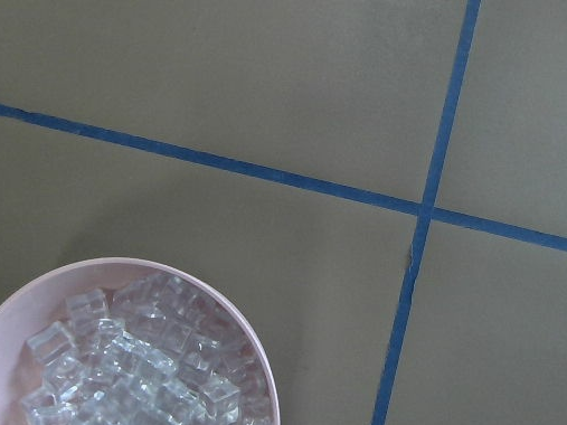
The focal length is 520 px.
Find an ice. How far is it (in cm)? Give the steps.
Location: (52, 341)
Opposite edges: (43, 331), (59, 356)
Size in the image = √((59 − 43)² + (356 − 331)²) = 30 px
Actual size ≈ 2.1 cm
Distance from the camera = focal length × actual size ÷ size in the image = 520 × 2.1 ÷ 30 = 36.4 cm
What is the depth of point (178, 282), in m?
0.34
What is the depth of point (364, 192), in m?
0.41
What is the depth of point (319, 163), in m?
0.42
